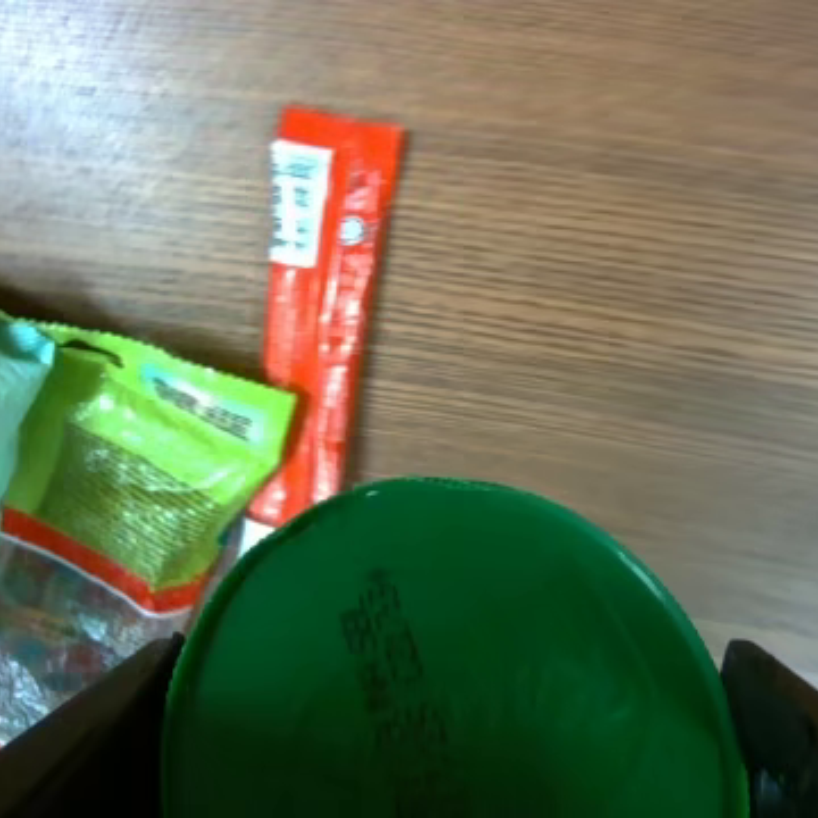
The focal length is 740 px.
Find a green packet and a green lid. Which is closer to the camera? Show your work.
Green packet: pixel (153, 435), depth ~ 22.5 cm
Green lid: pixel (446, 662), depth ~ 7.6 cm
Compare the depths: 7.6 < 22.5
Closer to the camera: green lid
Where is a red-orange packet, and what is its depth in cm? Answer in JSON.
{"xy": [335, 151], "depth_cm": 20.6}
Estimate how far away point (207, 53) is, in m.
0.207
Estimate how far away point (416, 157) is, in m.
0.211
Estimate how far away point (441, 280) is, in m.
0.220
